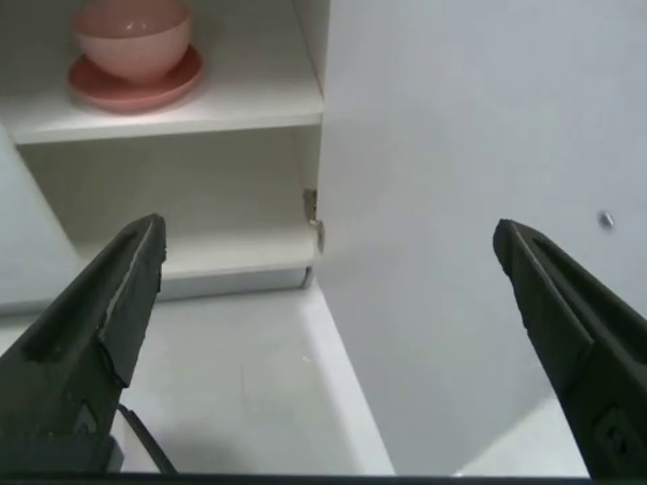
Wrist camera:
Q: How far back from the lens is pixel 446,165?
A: I'd estimate 31.6 centimetres.
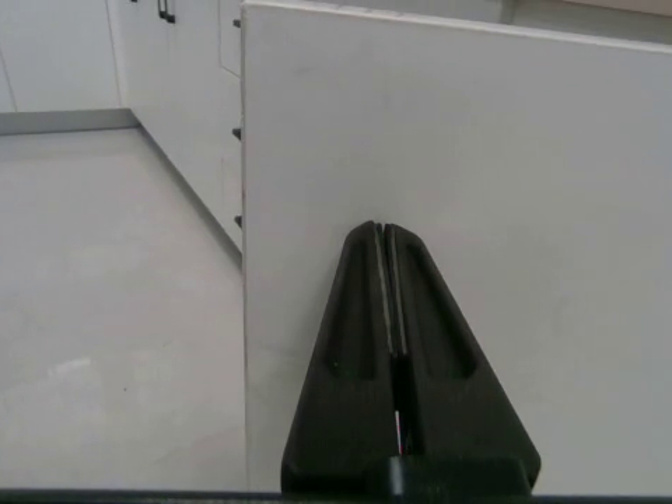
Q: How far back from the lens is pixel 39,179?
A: I'd estimate 170.2 centimetres.
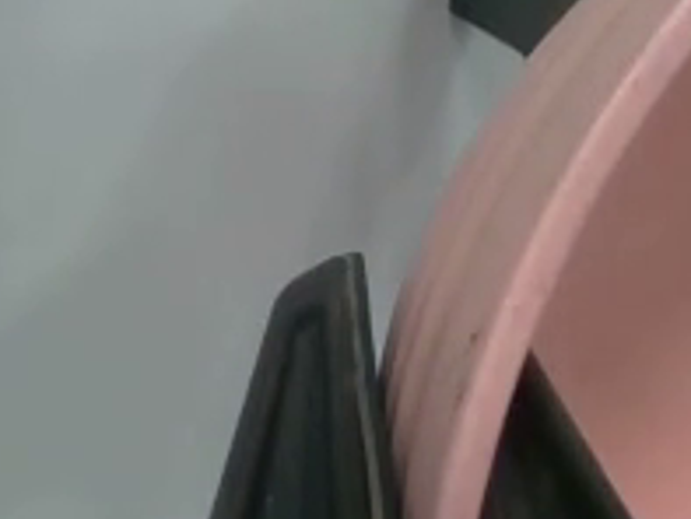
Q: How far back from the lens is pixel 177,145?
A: I'd estimate 17.8 centimetres.
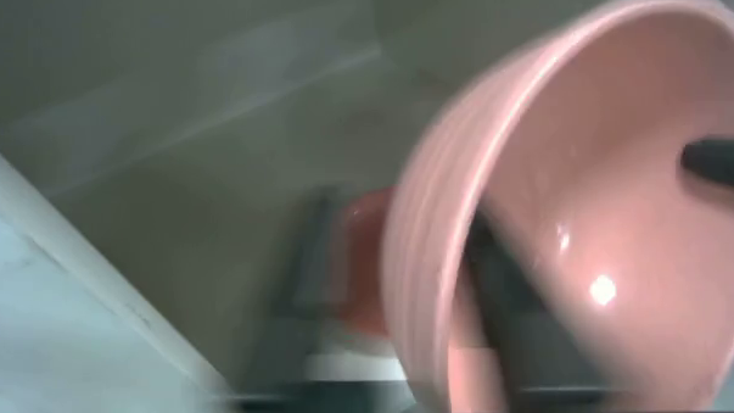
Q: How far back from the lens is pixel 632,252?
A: I'd estimate 15.7 centimetres.
